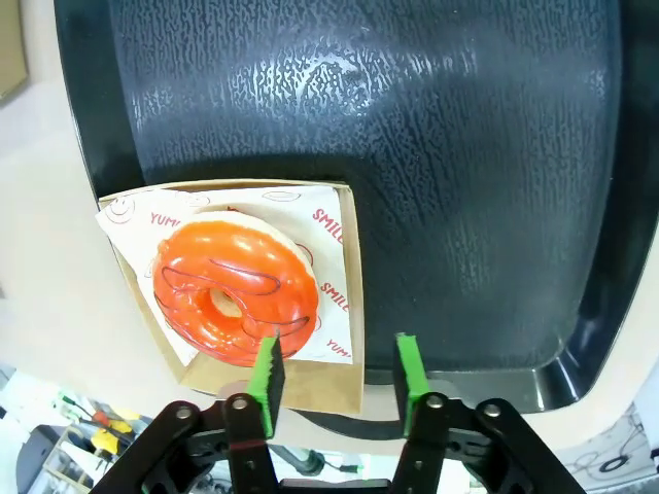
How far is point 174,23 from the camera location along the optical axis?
143 mm

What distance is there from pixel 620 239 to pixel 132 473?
0.218 metres

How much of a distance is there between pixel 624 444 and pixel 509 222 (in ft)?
8.679

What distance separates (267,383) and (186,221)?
0.287 ft

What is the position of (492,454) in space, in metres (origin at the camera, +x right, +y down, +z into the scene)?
(0.045, 0.056, 0.088)

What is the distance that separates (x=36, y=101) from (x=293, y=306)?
223 millimetres

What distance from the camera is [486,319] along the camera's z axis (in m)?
0.199

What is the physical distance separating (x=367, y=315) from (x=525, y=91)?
14.5cm

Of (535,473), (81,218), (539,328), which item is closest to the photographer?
(535,473)

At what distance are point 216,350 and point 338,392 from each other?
2.95 inches

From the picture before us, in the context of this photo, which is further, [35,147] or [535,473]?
[35,147]

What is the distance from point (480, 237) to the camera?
174mm

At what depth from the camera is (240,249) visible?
15.6 centimetres

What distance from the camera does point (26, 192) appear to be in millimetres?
223

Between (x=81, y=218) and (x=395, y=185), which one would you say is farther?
(x=81, y=218)

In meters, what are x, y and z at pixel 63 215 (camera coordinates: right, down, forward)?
(-0.197, -0.030, 0.225)

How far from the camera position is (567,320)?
0.623 ft

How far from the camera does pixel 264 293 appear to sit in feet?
0.534

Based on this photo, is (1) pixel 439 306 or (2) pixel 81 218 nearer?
(1) pixel 439 306

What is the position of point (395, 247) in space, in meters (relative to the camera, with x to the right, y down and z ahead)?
(0.033, -0.004, 0.185)

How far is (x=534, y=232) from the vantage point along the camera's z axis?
0.167 meters

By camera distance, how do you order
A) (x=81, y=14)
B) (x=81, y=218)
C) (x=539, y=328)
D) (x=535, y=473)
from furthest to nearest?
1. (x=81, y=218)
2. (x=539, y=328)
3. (x=81, y=14)
4. (x=535, y=473)

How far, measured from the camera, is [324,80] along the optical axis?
0.488ft
